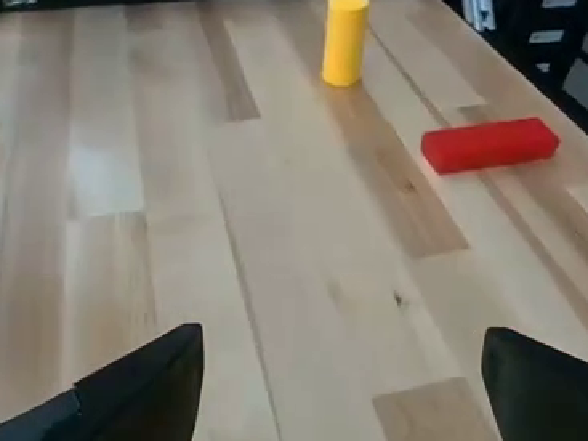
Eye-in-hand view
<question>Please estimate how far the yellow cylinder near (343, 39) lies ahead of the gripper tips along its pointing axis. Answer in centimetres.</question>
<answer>31.7 centimetres</answer>
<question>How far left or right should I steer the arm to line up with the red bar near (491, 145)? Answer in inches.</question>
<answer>4.6 inches right</answer>
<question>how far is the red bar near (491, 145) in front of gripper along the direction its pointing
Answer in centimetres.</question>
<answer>25.5 centimetres</answer>
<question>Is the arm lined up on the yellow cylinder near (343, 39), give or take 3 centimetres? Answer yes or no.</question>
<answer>No</answer>
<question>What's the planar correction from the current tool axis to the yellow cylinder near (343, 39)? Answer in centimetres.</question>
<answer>2.1 centimetres right, then 7.8 centimetres up</answer>
